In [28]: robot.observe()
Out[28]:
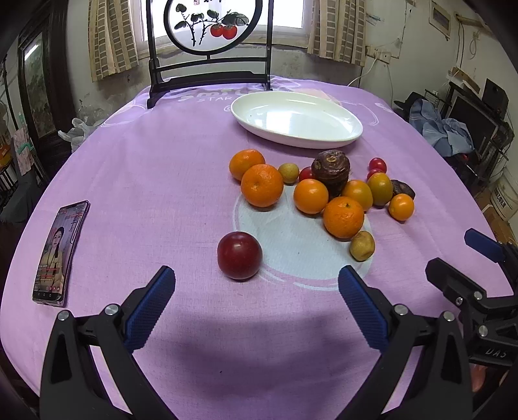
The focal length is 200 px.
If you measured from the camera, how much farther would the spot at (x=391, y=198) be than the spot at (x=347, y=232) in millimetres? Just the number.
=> 29
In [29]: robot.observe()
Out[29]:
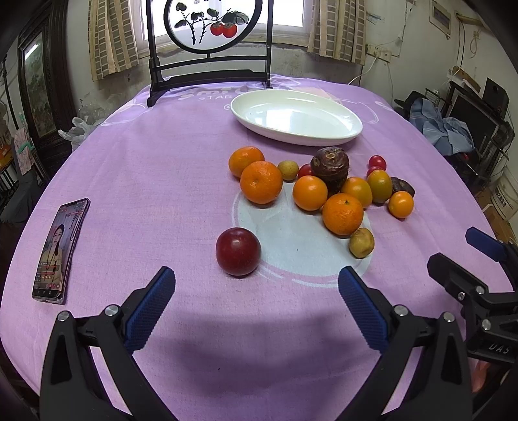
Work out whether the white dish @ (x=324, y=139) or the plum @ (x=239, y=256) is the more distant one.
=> white dish
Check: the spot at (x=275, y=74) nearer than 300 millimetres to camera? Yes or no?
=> no
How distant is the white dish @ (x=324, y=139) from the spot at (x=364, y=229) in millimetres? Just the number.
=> 147
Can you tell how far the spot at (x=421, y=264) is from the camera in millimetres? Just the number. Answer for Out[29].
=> 167
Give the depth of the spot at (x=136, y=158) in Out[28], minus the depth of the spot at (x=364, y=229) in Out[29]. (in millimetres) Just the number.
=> 104
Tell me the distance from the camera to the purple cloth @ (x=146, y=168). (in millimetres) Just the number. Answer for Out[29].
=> 260
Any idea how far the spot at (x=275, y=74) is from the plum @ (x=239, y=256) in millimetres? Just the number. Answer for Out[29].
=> 693
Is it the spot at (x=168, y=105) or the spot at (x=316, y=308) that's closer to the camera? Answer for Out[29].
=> spot at (x=316, y=308)
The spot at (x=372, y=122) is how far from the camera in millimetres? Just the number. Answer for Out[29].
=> 389
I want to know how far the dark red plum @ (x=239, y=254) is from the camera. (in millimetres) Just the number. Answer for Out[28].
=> 147
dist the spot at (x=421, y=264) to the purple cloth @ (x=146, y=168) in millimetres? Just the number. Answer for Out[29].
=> 390
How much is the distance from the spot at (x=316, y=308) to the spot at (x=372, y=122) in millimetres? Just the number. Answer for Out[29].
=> 450
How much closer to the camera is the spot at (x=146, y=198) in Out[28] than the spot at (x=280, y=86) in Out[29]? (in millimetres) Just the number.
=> 297
